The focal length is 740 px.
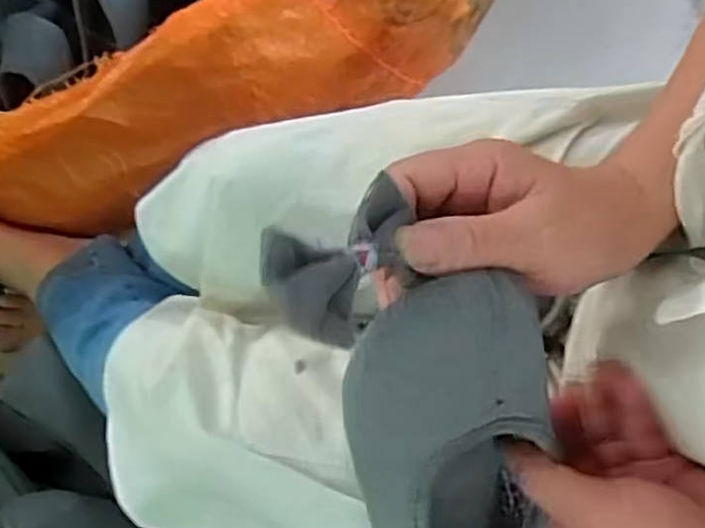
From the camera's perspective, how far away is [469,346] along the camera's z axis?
0.985 ft

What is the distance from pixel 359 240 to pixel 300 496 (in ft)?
0.722

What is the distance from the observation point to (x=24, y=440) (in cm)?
72.0

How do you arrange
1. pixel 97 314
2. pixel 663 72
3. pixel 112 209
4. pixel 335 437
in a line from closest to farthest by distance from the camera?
1. pixel 335 437
2. pixel 97 314
3. pixel 112 209
4. pixel 663 72

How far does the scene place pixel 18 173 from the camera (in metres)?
0.702

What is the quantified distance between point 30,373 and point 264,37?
0.363 meters

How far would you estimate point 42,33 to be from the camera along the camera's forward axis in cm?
73.4

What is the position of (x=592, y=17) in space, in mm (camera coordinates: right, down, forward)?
(315, -325, 975)

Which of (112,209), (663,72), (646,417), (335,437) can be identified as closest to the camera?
(646,417)

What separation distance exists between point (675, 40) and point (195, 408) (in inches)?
32.06

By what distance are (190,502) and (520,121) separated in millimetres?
317

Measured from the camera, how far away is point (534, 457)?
34.6cm

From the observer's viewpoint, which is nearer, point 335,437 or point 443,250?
point 443,250

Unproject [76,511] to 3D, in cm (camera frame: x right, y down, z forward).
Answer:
(-23.9, 21.5, 63.8)

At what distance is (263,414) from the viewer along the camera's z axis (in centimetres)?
45.5

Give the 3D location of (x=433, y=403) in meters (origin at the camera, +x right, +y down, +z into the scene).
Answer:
(0.034, 0.058, 0.309)

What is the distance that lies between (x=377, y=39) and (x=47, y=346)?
1.351 feet

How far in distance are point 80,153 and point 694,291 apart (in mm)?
567

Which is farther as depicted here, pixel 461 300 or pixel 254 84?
pixel 254 84

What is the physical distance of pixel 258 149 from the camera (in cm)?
49.4

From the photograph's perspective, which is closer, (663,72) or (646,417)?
(646,417)

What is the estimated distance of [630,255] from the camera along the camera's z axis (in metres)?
0.322

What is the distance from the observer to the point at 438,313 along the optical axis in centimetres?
29.0
